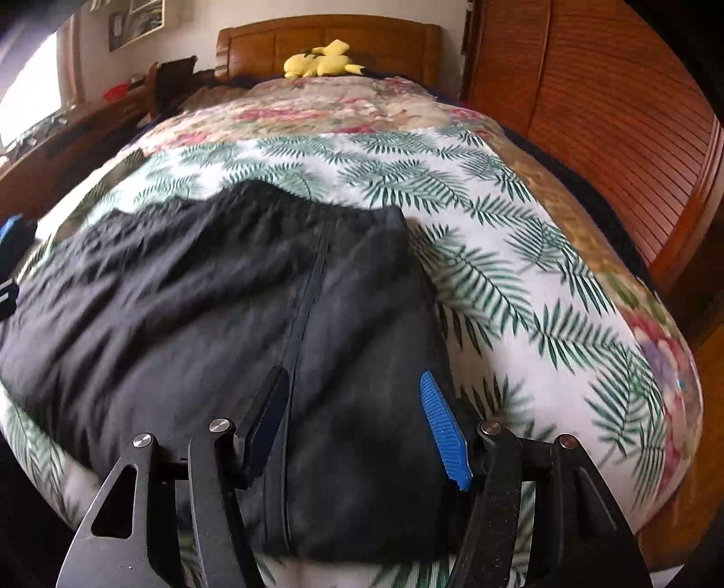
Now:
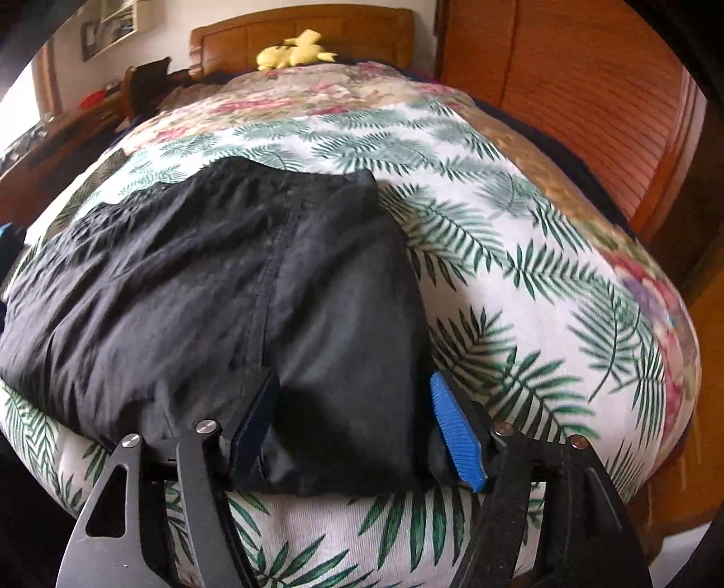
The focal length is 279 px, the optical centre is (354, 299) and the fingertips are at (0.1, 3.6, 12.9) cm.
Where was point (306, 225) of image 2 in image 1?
[334, 274]
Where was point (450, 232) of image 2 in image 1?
[479, 285]
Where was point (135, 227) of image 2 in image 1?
[149, 251]
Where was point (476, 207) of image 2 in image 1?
[506, 258]
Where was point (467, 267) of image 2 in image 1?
[493, 329]
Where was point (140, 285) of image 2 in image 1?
[155, 325]
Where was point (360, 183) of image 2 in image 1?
[389, 223]
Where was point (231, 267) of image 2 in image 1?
[255, 321]
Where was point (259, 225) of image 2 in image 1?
[284, 270]
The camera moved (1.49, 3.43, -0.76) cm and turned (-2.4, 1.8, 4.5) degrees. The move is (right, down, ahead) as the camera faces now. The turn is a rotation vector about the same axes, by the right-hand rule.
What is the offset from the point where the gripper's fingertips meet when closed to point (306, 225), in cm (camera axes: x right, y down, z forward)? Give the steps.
Match in image 1: (334, 274)
Lens distortion: too large to triangulate
Depth: about 21.0 cm
Right of the camera: about -3.8 cm
Down from the camera: about -5.8 cm
From the fingertips = (right, down, depth) - fingertips = (-3.8, -5.8, 21.0) - (0.1, 3.6, 12.9) = (-3.9, -9.4, 8.1) cm
Between the fingers? no
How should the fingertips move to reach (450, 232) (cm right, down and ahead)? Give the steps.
Match in image 1: (479, 285)
Lens distortion: too large to triangulate
Depth: about 25.5 cm
Right of the camera: about 9.4 cm
Down from the camera: about -6.6 cm
From the fingertips = (right, down, depth) - fingertips = (9.4, -6.6, 25.5) - (0.1, 3.6, 12.9) = (9.3, -10.2, 12.6) cm
Between the fingers? no
